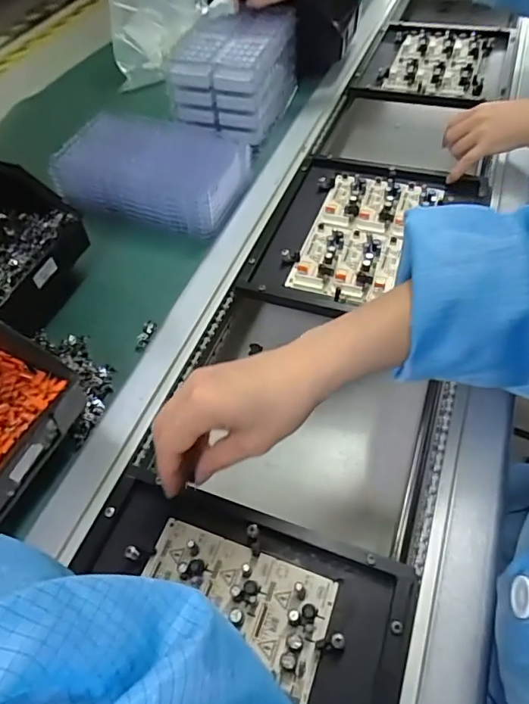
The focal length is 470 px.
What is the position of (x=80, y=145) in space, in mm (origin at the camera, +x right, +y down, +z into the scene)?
(-219, -246, 565)

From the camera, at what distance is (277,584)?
338 millimetres

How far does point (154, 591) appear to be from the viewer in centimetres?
19.4

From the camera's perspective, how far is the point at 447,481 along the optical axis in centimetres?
36.6

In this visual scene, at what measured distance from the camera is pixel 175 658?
175 millimetres

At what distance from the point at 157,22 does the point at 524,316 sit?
0.76m

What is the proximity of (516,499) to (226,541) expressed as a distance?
295mm

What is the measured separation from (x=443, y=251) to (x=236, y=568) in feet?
0.88

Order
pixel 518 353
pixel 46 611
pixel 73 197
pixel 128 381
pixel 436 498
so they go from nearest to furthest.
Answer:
1. pixel 46 611
2. pixel 518 353
3. pixel 436 498
4. pixel 128 381
5. pixel 73 197

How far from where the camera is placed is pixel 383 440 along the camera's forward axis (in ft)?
1.69

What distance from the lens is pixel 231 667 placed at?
0.20 meters

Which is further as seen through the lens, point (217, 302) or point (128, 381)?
point (217, 302)

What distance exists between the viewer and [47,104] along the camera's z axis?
714 mm

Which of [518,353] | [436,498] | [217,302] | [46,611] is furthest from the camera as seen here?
[217,302]

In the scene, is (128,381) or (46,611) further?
(128,381)

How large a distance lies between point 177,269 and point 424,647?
419mm

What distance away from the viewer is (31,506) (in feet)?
1.23

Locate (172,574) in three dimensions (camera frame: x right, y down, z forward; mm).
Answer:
(-67, 161, 344)

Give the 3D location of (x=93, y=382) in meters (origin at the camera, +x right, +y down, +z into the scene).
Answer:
(-0.158, 0.028, 0.440)

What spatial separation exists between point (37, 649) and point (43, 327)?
0.38m

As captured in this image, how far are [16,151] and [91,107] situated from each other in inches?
5.21

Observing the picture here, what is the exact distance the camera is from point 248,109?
0.60 m

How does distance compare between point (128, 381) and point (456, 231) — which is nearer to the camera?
point (456, 231)
